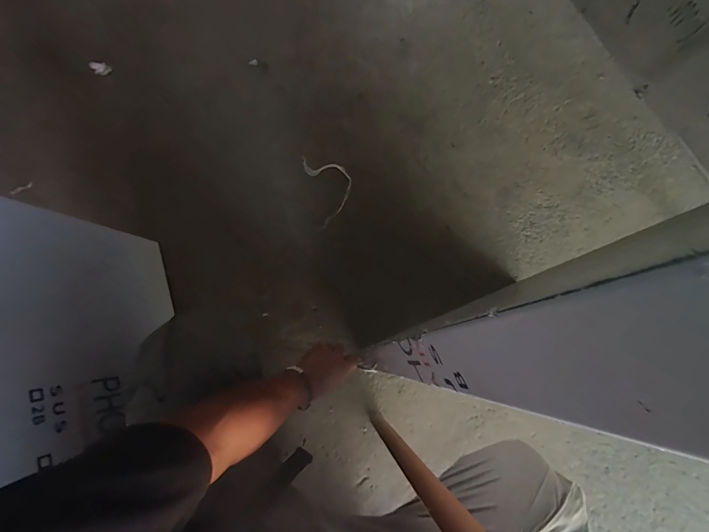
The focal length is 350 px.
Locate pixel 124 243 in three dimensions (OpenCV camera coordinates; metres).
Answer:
(-0.415, -0.040, 0.640)

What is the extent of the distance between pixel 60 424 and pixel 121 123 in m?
0.773

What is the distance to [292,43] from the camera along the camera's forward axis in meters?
0.920

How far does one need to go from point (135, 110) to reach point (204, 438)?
3.159 feet

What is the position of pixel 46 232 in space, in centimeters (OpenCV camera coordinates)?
(-47.5, -5.1, 54.6)

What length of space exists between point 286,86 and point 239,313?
23.49 inches

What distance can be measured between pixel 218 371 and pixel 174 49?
3.193 ft

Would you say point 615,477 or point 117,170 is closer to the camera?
point 615,477

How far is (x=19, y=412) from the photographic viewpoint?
438mm

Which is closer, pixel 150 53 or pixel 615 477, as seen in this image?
pixel 615 477

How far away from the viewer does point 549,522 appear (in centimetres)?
43.2

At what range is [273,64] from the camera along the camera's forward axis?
0.921 metres

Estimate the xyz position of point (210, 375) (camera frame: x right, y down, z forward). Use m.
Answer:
(-0.206, 0.157, 0.508)

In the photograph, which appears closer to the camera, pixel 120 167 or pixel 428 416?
pixel 428 416

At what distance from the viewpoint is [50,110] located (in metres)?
0.808

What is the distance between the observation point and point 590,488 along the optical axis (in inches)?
27.73

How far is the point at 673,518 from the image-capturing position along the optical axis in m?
0.698

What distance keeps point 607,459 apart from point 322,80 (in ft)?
3.576

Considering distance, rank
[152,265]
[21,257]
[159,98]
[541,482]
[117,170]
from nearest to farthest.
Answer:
[541,482]
[21,257]
[152,265]
[117,170]
[159,98]

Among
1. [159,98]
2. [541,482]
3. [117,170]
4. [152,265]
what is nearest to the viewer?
[541,482]

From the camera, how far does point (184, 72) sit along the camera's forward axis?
104.6 cm

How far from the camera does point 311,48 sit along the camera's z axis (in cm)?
92.8

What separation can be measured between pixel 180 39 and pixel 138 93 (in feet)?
0.647
